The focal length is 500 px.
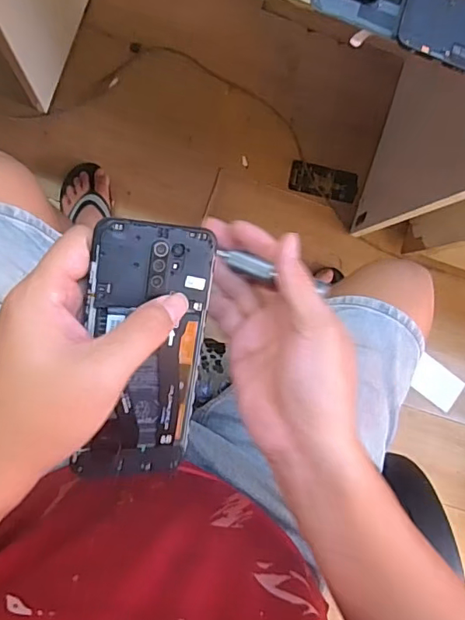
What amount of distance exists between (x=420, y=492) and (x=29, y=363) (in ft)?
1.517

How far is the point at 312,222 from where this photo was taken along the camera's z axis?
1128 millimetres

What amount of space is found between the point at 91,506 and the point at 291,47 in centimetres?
106.9

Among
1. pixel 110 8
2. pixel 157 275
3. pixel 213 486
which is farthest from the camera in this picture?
pixel 110 8

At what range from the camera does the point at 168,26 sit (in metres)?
1.080

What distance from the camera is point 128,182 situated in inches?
42.66

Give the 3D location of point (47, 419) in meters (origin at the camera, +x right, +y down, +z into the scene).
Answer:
(-0.093, 0.055, 0.253)

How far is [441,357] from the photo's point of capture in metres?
1.214

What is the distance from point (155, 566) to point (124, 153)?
934 millimetres

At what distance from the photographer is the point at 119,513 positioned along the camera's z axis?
0.352 metres

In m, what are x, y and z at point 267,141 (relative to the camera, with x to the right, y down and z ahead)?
(0.079, -0.381, 1.129)

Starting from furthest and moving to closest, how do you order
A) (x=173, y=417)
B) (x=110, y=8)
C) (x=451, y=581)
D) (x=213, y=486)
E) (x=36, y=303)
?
(x=110, y=8) > (x=213, y=486) > (x=451, y=581) > (x=173, y=417) > (x=36, y=303)

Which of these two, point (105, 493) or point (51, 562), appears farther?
point (105, 493)

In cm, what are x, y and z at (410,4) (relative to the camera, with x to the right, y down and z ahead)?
(13.7, -23.6, 38.5)

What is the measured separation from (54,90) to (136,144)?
0.200 meters

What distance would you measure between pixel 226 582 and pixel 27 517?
144mm

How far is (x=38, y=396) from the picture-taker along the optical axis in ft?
0.828

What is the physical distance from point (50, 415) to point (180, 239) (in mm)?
119

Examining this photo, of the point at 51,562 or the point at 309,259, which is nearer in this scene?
the point at 51,562

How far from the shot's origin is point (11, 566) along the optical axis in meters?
0.289

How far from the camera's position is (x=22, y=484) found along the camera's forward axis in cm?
25.5

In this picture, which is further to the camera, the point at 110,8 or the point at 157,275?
the point at 110,8

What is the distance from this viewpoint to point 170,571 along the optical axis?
0.310 meters
